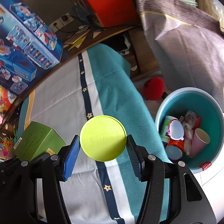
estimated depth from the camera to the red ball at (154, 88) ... 62.7 centimetres
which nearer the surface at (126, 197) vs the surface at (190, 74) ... the surface at (126, 197)
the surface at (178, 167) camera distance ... 6.2 centimetres
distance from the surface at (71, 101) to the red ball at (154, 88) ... 52.0 centimetres
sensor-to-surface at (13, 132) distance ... 56.5 centimetres
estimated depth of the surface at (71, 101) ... 31.1 centimetres
